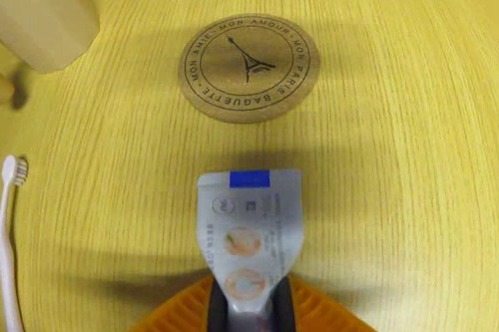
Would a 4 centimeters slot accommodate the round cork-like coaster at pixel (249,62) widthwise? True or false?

False.

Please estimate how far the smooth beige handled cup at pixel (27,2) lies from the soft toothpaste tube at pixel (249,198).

About 21.1 centimeters.

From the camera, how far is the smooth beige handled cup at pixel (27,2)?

Looks like 16.4 centimeters.

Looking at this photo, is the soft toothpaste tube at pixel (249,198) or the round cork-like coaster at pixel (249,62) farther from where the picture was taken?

It's the round cork-like coaster.

